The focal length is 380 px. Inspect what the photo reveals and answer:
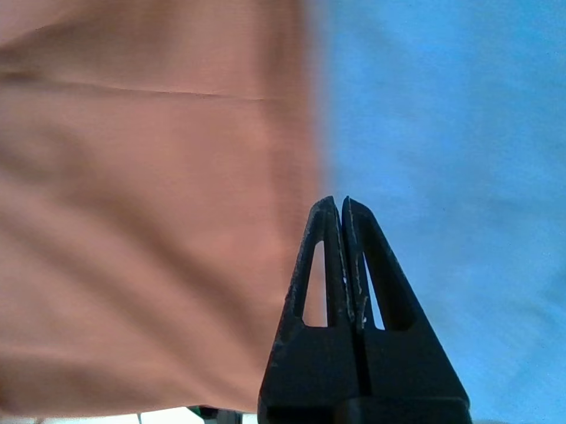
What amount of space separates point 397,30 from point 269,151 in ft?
0.27

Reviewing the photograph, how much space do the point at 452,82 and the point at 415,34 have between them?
2.8 cm

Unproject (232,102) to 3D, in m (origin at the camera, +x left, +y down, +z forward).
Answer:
(0.025, -0.054, 0.189)

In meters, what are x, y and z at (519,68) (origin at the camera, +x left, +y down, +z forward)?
(-0.106, -0.065, 0.163)

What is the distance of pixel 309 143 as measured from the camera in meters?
0.20

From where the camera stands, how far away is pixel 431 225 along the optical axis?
204 mm

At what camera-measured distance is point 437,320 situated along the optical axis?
227 mm

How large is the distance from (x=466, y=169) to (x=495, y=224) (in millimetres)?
37

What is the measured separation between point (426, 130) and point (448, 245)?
0.07 m

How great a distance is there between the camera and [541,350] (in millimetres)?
228

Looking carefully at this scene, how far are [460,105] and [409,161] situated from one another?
0.04 m

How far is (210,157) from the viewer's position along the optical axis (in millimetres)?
199

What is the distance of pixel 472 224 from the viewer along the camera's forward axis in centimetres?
19.9

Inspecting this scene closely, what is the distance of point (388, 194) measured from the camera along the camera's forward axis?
20.2 centimetres

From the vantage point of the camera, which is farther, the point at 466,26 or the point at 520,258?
the point at 520,258

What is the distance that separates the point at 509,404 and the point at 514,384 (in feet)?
0.07

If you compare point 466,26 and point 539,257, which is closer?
point 466,26

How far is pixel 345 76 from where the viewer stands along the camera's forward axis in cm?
17.8

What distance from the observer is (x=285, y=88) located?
184 mm

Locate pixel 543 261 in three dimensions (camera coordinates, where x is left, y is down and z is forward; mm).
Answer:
(-145, 28, 201)
